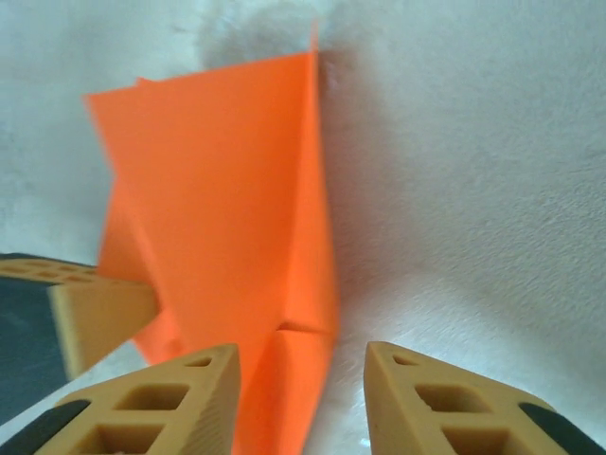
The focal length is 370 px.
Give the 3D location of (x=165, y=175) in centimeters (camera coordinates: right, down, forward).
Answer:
(-4.5, -1.6, 12.3)

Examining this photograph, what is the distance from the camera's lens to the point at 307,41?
134mm

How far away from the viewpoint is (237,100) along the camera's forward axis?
0.126 meters

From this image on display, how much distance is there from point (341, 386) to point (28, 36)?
33.3cm

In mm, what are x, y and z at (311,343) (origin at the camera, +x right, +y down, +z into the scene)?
(4, 45, 141)

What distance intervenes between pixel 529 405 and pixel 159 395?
6.7 cm

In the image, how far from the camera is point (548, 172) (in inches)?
3.72

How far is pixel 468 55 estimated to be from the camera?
0.103m

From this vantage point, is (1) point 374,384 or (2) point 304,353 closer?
(1) point 374,384

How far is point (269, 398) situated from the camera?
0.153 m

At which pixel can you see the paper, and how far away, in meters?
(227,209), 0.132 meters

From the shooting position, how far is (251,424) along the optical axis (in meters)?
0.153

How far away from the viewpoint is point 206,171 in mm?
127

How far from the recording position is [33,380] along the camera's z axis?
0.132 m

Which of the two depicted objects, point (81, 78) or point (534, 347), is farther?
point (81, 78)

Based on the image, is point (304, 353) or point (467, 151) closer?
point (467, 151)

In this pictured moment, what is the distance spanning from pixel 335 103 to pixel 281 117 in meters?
0.019

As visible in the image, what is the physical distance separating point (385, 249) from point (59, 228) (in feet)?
0.849
